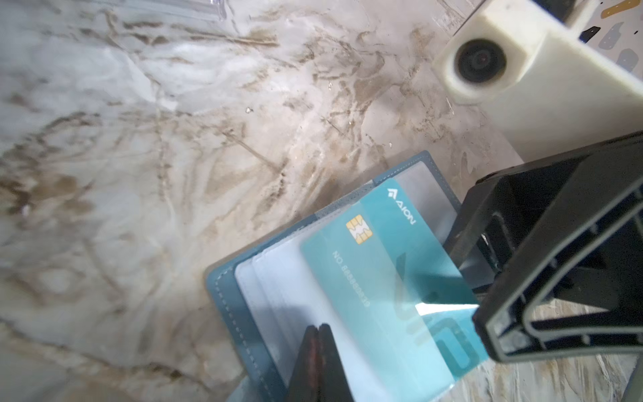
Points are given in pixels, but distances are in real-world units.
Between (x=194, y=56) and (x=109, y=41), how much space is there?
0.033m

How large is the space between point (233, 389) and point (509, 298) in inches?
4.02

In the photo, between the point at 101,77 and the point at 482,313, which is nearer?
the point at 482,313

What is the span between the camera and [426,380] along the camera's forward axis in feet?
0.311

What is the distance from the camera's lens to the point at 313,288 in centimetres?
9.9

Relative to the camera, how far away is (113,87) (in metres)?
0.096

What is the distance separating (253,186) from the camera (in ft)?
0.368

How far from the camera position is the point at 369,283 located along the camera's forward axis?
97 millimetres

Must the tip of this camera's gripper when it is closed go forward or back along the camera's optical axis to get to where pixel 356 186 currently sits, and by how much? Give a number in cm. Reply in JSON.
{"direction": "forward", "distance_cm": 4.7}

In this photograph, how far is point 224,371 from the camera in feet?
0.288

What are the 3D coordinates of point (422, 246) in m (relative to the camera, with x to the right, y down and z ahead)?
(0.046, 0.016, 0.099)

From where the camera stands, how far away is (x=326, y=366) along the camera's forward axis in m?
0.071

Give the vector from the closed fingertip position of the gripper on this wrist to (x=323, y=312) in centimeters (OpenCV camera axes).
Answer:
(0.2, -0.9, 0.2)

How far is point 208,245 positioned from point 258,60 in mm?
104

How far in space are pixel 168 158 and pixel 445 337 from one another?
140 mm

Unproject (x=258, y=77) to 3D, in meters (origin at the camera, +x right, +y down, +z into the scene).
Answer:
(-0.034, -0.071, 0.131)

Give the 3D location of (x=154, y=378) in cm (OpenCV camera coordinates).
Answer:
(-5.7, 5.5, 7.8)

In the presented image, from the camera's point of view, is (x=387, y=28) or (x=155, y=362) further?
(x=387, y=28)

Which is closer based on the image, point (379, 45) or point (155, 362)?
point (155, 362)

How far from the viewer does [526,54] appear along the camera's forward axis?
0.281 feet

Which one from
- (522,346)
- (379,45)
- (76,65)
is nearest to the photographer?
(522,346)

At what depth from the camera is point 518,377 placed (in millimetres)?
166

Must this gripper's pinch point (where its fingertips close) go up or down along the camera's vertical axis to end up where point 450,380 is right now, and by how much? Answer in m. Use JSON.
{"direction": "down", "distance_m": 0.018}

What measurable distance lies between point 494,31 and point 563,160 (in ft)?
0.196

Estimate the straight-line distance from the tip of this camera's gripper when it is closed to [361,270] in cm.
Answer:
3.2

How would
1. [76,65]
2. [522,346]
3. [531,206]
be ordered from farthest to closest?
[531,206] > [76,65] > [522,346]
